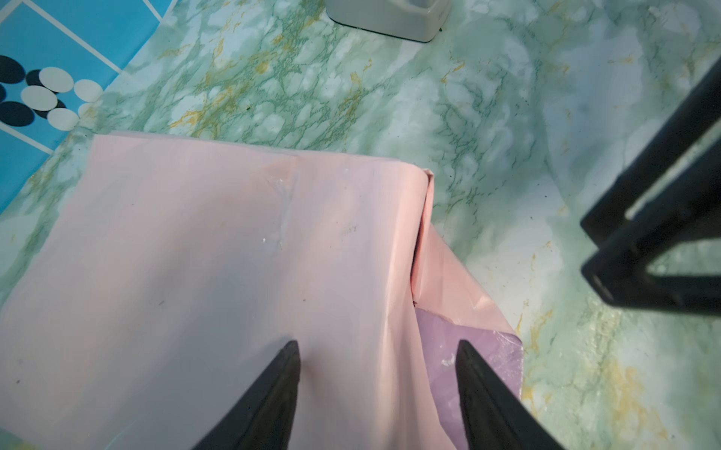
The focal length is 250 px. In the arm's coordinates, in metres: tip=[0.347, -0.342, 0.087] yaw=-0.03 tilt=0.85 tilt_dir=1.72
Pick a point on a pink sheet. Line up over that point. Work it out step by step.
Pink sheet: pixel (216, 250)
Going straight down, the gripper lands at: (374, 354)
Offset right in the image ~ -0.068 m
Offset up in the image ~ 0.037 m
Image right, in the arm's axes = (cos(yaw), sin(yaw)) = (cos(-0.03), sin(-0.03)) = (1.000, -0.030)
Image up, in the arm's axes = (-sin(yaw), cos(yaw)) = (0.030, 1.000)
Move = offset right * image right + offset up * image up = -0.068 * (1.000, -0.030) + 0.037 * (0.030, 1.000) = (-0.067, 0.039) m
Target = tip + move = (0.347, -0.342) + (-0.067, 0.039) = (0.280, -0.303) m
Distance to move = sqrt((-0.067)**2 + 0.039**2) = 0.078 m
Lined up already (within 0.02 m)? 0.078 >= 0.02, so no
